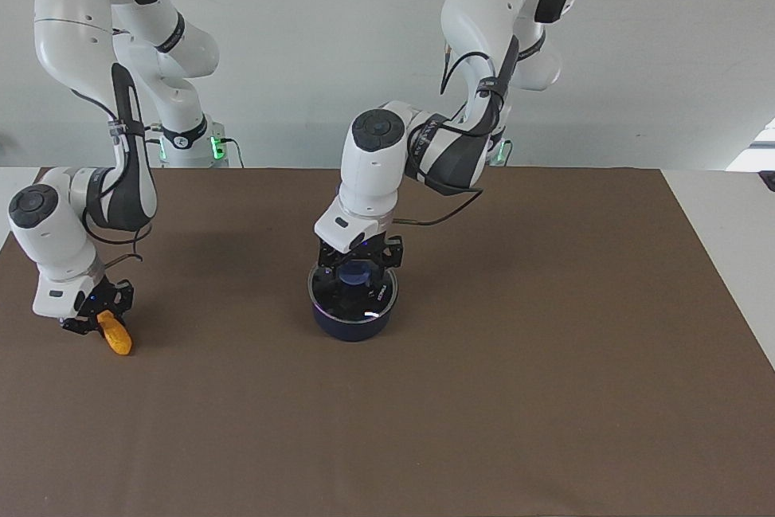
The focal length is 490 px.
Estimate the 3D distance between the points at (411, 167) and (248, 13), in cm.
113.2
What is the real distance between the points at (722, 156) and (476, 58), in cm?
201.1
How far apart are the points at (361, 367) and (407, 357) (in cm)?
9.3
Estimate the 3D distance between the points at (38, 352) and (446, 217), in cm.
91.3
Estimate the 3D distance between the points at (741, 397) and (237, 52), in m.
1.62
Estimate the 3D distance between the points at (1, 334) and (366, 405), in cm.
72.1
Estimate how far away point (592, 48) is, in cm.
168.3
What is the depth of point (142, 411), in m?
0.88
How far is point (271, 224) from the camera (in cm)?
113.7
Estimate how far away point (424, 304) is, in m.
1.02
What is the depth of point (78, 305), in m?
0.76
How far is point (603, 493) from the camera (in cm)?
80.5
